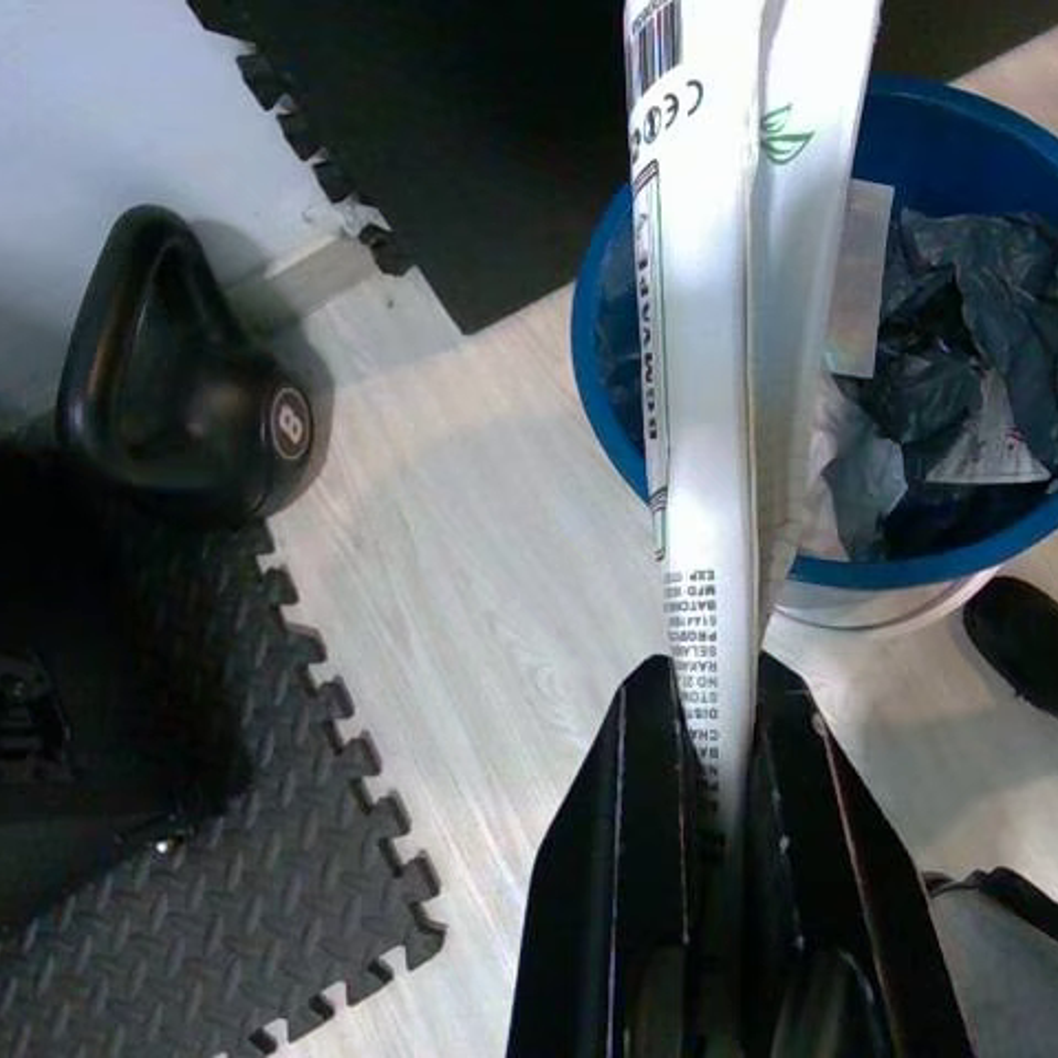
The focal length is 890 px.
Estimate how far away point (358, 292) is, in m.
0.840
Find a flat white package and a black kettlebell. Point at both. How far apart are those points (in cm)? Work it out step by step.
Flat white package: pixel (724, 331), depth: about 8.0 cm
Black kettlebell: pixel (175, 366), depth: about 67.3 cm
Offset across the image: about 37.1 cm
Depth offset = 67.3 - 8.0 = 59.3 cm
Straight-line distance = sqrt(offset across the image^2 + depth offset^2) = sqrt(37.1^2 + 59.3^2) = 69.9 cm
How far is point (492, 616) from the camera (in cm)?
74.9
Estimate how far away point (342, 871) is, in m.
0.687
